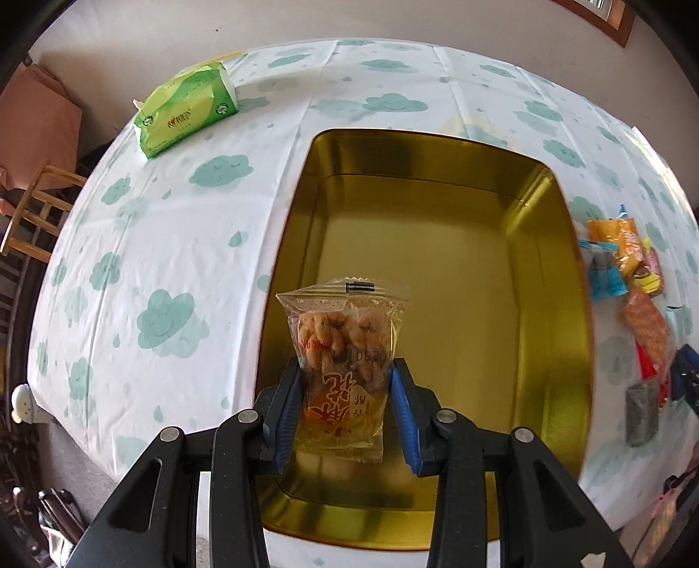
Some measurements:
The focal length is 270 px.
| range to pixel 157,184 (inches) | 9 |
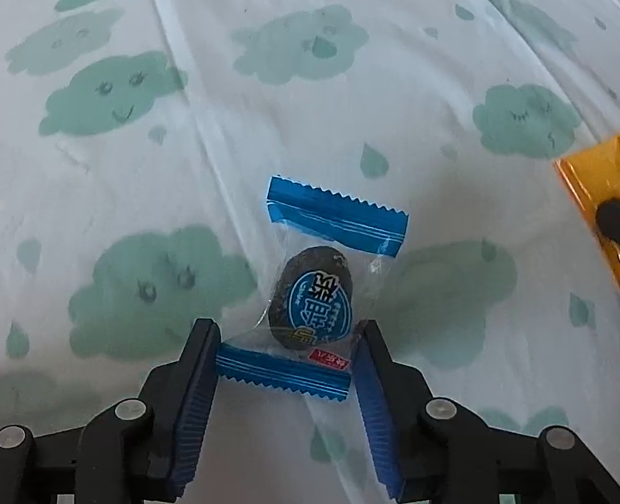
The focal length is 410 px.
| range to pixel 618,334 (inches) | 5 |
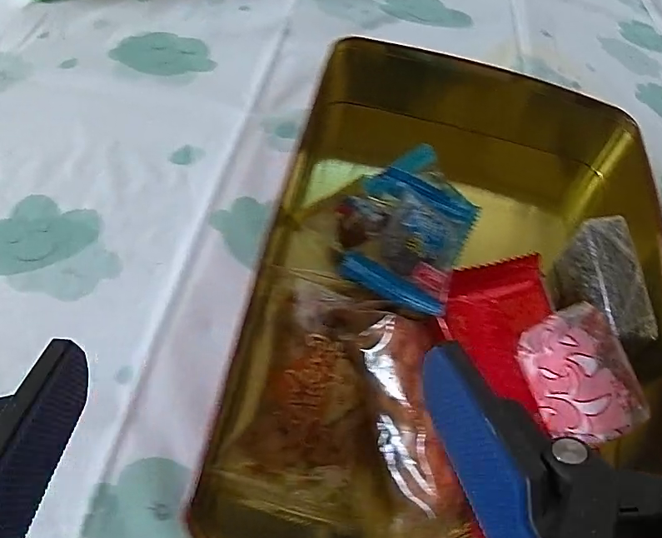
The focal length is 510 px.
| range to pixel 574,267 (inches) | 9 |
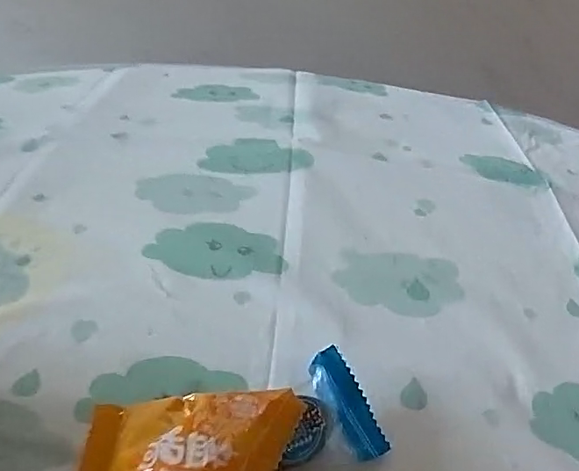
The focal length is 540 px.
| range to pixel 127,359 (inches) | 8 |
